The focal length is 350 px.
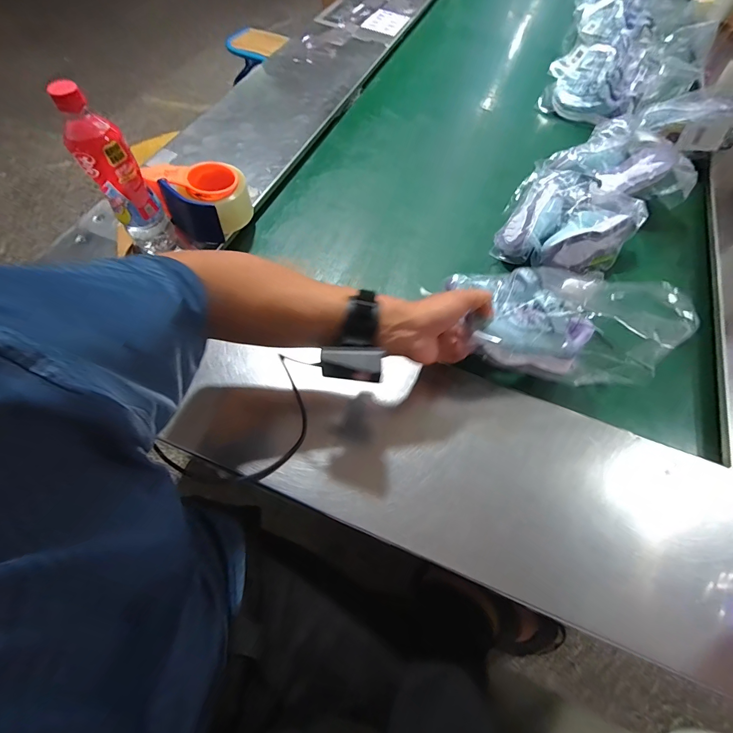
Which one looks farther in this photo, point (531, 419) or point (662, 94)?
point (662, 94)

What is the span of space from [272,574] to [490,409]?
1.156ft

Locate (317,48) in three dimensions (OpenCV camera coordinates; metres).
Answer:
(-0.125, -0.809, 0.899)

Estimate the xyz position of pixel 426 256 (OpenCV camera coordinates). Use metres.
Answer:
(0.107, -0.194, 0.625)

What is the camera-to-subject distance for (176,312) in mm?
277

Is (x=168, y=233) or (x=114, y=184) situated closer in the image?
(x=114, y=184)

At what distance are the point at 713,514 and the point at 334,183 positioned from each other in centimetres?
77.8

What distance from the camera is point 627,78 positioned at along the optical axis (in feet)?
2.636

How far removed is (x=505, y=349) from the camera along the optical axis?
0.407m

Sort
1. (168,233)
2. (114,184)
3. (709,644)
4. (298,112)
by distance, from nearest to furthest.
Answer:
(709,644) < (114,184) < (168,233) < (298,112)

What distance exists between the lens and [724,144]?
2.353 ft

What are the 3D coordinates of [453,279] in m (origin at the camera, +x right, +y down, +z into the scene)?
(0.118, -0.118, 0.479)

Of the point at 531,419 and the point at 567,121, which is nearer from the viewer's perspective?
the point at 531,419

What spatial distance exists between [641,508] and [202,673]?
0.505 m

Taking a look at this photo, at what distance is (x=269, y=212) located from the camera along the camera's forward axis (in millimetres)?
650

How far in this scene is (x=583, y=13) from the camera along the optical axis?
1.008m

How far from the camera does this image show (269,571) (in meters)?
0.441

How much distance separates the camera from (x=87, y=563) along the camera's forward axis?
168mm

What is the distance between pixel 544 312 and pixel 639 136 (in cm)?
51.5

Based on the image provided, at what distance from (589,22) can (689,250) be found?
2.588ft

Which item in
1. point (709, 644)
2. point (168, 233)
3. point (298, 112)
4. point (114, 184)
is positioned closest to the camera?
point (709, 644)

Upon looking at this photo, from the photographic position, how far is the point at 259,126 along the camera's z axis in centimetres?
73.6

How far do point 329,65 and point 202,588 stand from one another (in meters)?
1.083
